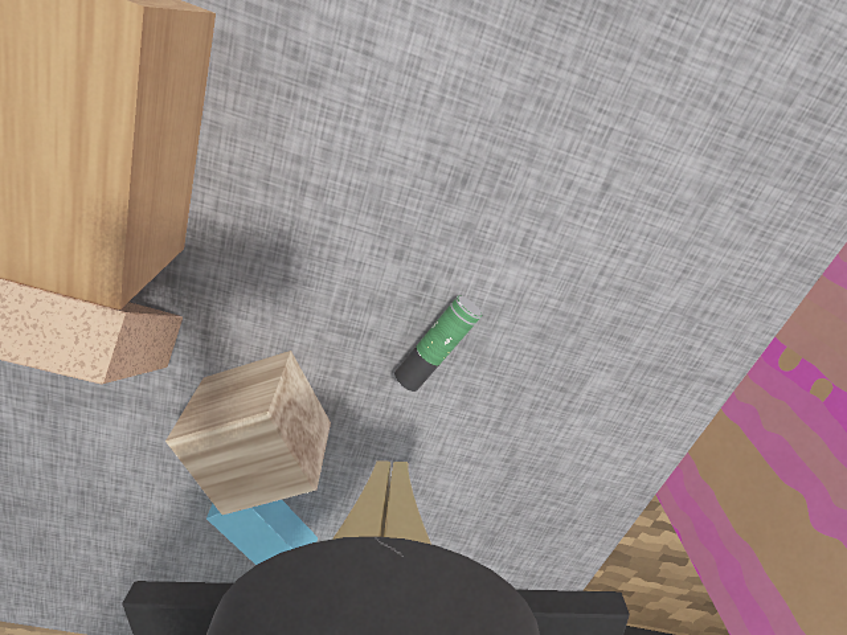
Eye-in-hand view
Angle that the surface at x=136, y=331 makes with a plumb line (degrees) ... 0
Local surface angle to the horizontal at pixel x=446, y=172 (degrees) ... 0
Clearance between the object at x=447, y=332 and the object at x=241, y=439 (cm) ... 4.4
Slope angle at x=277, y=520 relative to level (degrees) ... 89
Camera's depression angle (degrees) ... 61
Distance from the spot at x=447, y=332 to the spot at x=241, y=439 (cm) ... 9.8
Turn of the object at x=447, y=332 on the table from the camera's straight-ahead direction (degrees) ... 38
